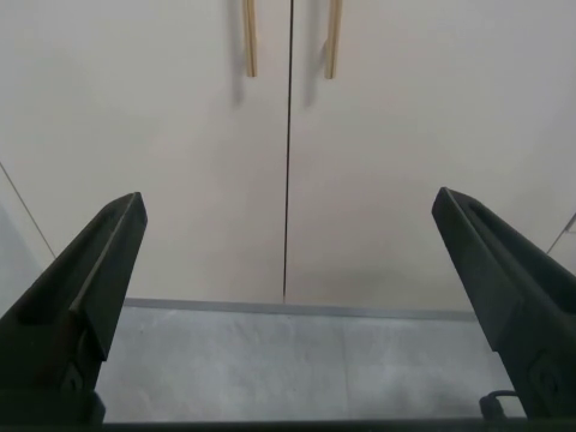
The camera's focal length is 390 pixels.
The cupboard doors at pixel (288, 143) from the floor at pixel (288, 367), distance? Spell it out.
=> Forty-three centimetres
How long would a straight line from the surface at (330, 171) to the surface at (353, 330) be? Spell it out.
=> Thirty-nine centimetres
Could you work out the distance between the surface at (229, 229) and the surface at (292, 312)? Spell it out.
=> Twenty-nine centimetres
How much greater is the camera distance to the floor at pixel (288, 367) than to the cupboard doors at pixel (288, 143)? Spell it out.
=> Twenty-four centimetres
